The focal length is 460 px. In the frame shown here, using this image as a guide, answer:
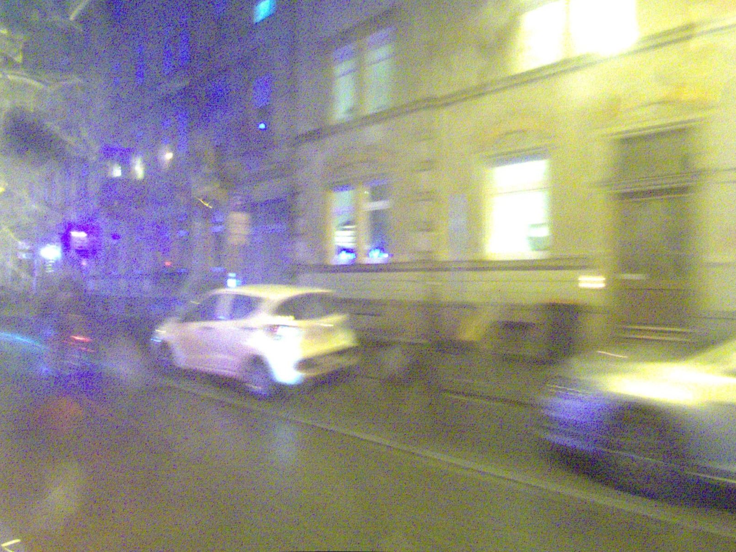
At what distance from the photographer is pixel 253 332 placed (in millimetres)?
6137

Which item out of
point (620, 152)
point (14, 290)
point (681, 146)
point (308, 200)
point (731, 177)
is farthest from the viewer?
point (14, 290)

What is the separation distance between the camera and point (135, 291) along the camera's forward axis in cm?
1794

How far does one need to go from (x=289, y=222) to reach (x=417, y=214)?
4014mm

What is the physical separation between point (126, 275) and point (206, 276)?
237 inches

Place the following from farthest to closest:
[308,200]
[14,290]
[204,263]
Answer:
1. [14,290]
2. [204,263]
3. [308,200]

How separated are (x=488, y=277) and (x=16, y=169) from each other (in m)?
32.7

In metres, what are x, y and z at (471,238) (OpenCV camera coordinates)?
(2.04, -0.72, 9.29)

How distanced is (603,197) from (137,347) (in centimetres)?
1007

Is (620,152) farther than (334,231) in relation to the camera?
No

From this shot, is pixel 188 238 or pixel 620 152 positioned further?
pixel 188 238

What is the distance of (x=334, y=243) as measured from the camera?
38.1ft

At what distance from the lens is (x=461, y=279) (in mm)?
8859

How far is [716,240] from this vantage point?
6985 mm

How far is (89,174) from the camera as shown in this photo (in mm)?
21139

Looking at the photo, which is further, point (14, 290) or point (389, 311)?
point (14, 290)

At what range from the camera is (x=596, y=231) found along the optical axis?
7.95m

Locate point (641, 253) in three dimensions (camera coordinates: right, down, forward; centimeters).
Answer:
(441, -36, 776)

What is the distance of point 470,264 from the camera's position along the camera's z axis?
9193mm

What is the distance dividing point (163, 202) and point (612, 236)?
14.7m

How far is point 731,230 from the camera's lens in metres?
6.93

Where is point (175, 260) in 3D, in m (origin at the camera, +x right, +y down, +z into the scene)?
(-7.11, -0.57, 16.50)

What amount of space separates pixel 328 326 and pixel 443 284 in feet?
12.7
